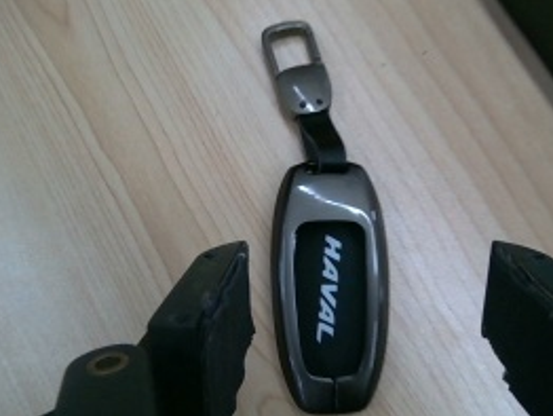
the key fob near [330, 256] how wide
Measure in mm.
40 millimetres

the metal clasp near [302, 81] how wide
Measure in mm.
19 millimetres

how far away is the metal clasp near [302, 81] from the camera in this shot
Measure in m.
0.181 metres

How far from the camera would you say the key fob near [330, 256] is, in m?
0.162 metres

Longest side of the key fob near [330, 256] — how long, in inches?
3.3 inches

